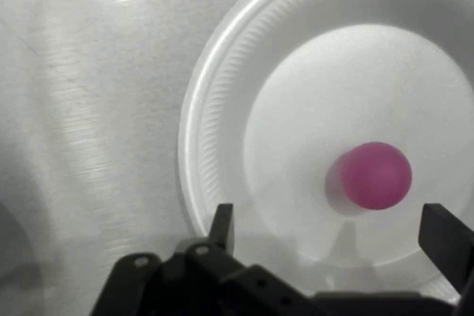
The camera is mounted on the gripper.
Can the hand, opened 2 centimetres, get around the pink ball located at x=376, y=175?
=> no
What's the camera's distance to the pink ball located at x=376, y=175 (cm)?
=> 18.0 centimetres
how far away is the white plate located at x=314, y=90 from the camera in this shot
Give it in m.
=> 0.205 metres
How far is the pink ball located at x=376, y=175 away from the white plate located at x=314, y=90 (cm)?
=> 6.3 centimetres
